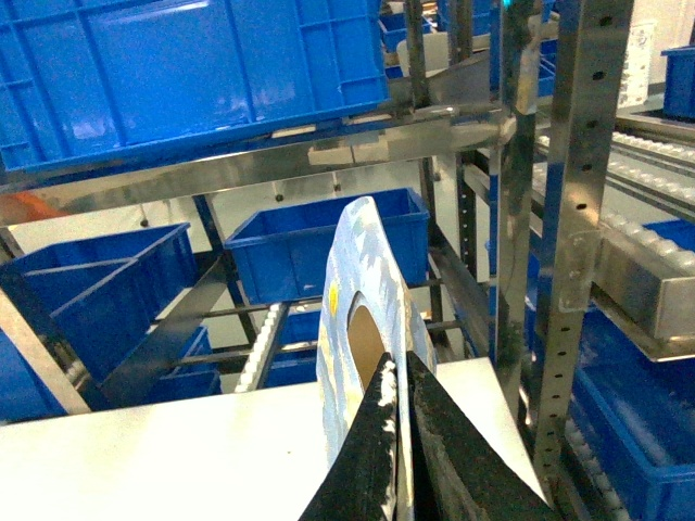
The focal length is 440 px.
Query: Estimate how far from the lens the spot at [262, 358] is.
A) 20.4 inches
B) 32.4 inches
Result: B
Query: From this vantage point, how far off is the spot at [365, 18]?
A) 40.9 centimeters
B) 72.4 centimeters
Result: A
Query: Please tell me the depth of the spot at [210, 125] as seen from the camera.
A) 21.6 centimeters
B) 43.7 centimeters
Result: B
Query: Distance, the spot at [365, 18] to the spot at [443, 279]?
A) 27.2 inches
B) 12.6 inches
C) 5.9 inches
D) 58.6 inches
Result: A
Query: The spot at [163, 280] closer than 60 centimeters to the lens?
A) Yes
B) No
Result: B
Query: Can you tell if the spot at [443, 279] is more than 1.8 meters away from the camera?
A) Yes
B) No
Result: B
